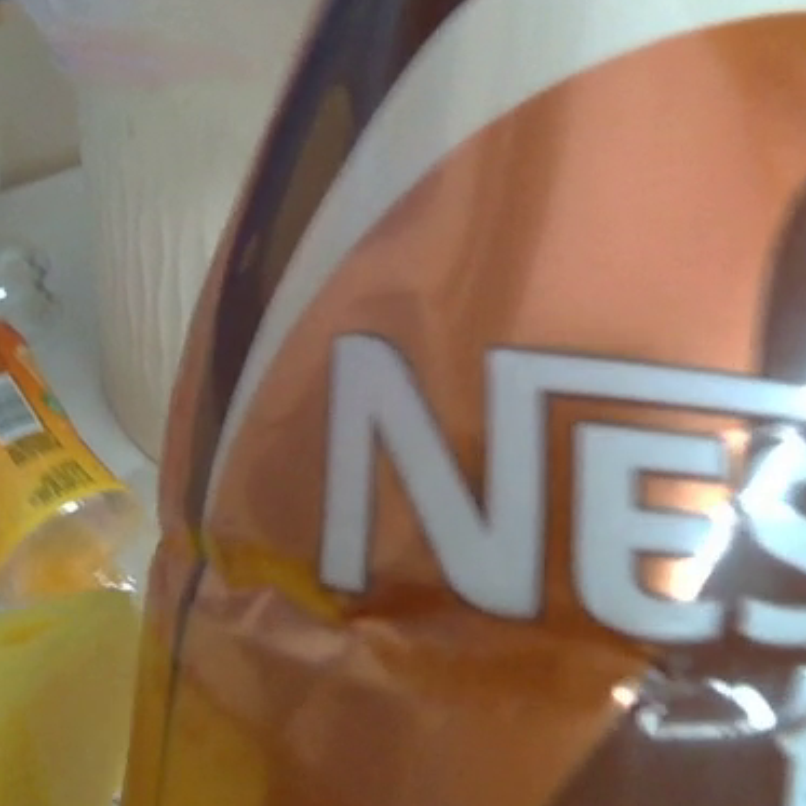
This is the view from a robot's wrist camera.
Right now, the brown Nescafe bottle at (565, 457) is 4.3 centimeters from the gripper tips.
